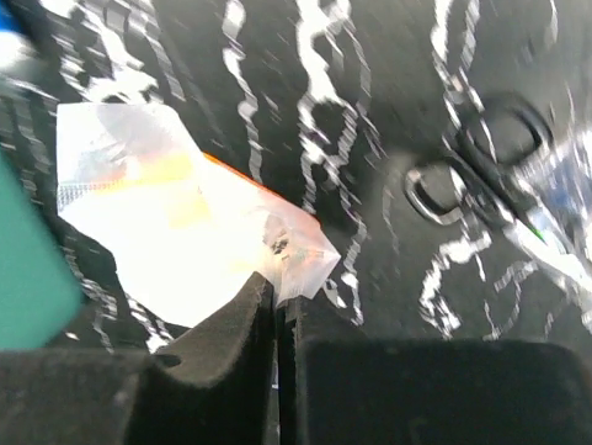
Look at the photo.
<question>Which is closer to where the photo was taken from, the surface at <580, 84> or the surface at <158, 174>? Use a full sentence.</question>
<answer>Comparing the surface at <580, 84> with the surface at <158, 174>, the nearer to the camera is the surface at <158, 174>.</answer>
<question>Which is closer to where the photo was taken from, the surface at <264, 335> or the surface at <272, 53>? Use a full sentence.</question>
<answer>Comparing the surface at <264, 335> with the surface at <272, 53>, the nearer to the camera is the surface at <264, 335>.</answer>
<question>Which is closer to where the photo was taken from, the surface at <489, 160> or the surface at <195, 191>? Use a full sentence.</question>
<answer>Comparing the surface at <489, 160> with the surface at <195, 191>, the nearer to the camera is the surface at <195, 191>.</answer>
